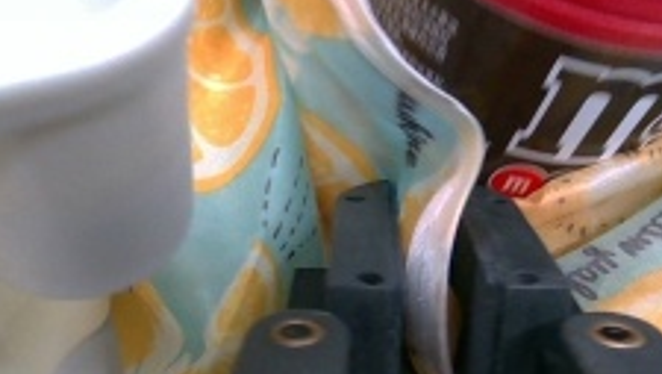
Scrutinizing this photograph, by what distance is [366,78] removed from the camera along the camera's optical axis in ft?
0.337

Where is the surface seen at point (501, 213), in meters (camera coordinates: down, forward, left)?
(0.004, 0.101, -0.028)

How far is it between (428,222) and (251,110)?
3.8 cm

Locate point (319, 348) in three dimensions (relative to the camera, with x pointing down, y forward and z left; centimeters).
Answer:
(1.8, 7.2, 0.1)

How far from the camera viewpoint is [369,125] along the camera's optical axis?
4.28 inches

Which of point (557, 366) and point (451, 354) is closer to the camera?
point (557, 366)

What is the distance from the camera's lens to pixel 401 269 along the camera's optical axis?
0.087 meters

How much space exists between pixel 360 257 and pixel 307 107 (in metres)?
0.037

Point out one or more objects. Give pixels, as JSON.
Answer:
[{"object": "red-lidded jar", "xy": [578, 19]}]

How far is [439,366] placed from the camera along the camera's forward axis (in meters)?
0.091

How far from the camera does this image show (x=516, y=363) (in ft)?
0.267

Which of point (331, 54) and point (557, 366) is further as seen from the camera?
point (331, 54)

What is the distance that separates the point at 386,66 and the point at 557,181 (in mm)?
51

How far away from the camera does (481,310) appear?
83mm

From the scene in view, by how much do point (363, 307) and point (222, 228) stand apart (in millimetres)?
32

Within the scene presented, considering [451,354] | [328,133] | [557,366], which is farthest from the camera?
[328,133]

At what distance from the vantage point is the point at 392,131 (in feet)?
0.346

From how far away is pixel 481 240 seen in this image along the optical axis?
0.092 meters
